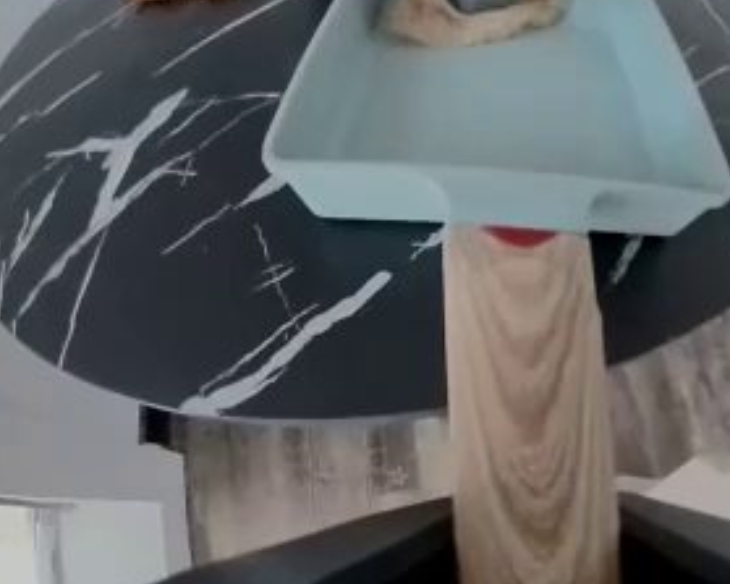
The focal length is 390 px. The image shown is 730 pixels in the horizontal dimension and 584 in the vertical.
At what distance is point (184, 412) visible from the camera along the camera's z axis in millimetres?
137

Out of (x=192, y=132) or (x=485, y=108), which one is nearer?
(x=485, y=108)

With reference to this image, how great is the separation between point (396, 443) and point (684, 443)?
61.6 centimetres

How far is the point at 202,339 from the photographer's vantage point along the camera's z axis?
147mm

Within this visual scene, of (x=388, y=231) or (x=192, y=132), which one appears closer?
(x=388, y=231)

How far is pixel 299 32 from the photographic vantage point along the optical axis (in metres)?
0.226

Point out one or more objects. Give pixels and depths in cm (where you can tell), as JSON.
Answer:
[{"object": "wooden handle", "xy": [529, 470], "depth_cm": 7.6}, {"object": "pale pan", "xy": [480, 100], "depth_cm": 17.0}, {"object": "black marble table", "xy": [119, 205]}]

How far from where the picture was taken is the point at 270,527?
76.6 cm

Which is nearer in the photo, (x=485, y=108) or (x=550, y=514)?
(x=550, y=514)

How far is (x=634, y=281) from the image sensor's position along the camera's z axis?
12.0 cm

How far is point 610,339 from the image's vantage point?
11.4 centimetres

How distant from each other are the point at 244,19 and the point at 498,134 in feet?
0.648

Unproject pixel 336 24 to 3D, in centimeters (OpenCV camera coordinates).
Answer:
(-2.1, -11.8, 16.7)

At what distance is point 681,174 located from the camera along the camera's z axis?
11.0 centimetres

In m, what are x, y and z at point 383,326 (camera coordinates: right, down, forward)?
(0.006, 0.011, 0.135)

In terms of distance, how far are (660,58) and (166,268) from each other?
0.736ft

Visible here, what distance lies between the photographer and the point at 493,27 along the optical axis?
18.8 centimetres

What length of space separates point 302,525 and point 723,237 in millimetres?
847
